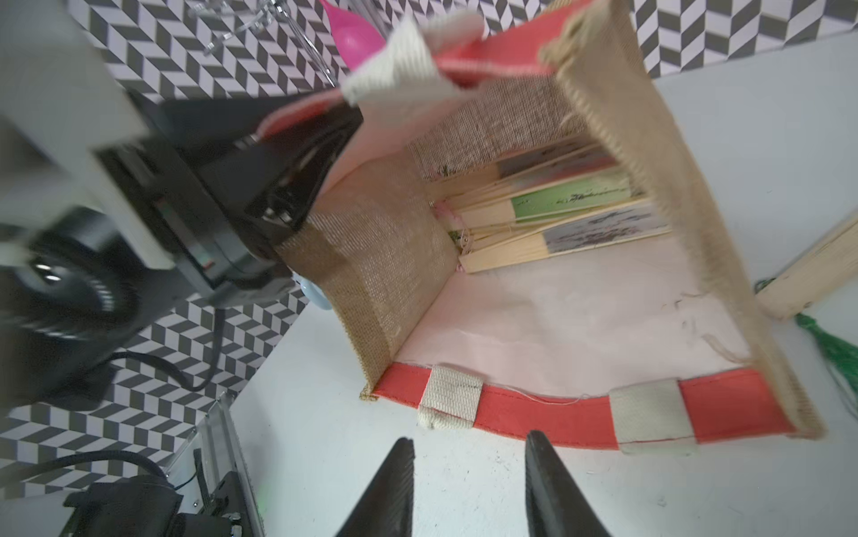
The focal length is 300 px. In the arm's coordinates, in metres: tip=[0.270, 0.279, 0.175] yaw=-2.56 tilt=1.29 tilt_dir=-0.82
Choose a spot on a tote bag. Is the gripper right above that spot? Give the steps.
Tote bag: pixel (394, 260)
Going straight down, the gripper lands at: (566, 524)
Gap right in the picture ≈ -0.063 m
Gap up in the picture ≈ 0.144 m
Picture right, in the arm's axes = (cos(yaw), sin(yaw)) = (cos(-2.56), sin(-2.56)) = (-0.836, -0.549)
Picture up, in the arm's axes = (-sin(yaw), cos(yaw)) = (0.549, -0.836)
Move = gap right × picture right + gap up × picture up = -0.063 × (-0.836, -0.549) + 0.144 × (0.549, -0.836) = (0.132, -0.086) m
Goal = tip + move = (0.270, 0.279) + (0.132, -0.086) = (0.402, 0.193) m
Length of the move = √(0.132² + (-0.086)²) = 0.158 m
Lined up (within 0.02 m)? 0.158 ≥ 0.02, so no
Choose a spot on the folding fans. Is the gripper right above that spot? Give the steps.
Folding fans: pixel (571, 205)
Going straight down, the gripper lands at: (566, 524)
Gap right in the picture ≈ 0.075 m
Gap up in the picture ≈ 0.188 m
Picture right, in the arm's axes = (cos(yaw), sin(yaw)) = (cos(-2.56), sin(-2.56)) = (-0.836, -0.549)
Picture up, in the arm's axes = (-sin(yaw), cos(yaw)) = (0.549, -0.836)
Move = gap right × picture right + gap up × picture up = 0.075 × (-0.836, -0.549) + 0.188 × (0.549, -0.836) = (0.041, -0.198) m
Goal = tip + move = (0.270, 0.279) + (0.041, -0.198) = (0.311, 0.081) m
Length of the move = √(0.041² + (-0.198)²) = 0.202 m
Lined up (within 0.02 m)? 0.202 ≥ 0.02, so no
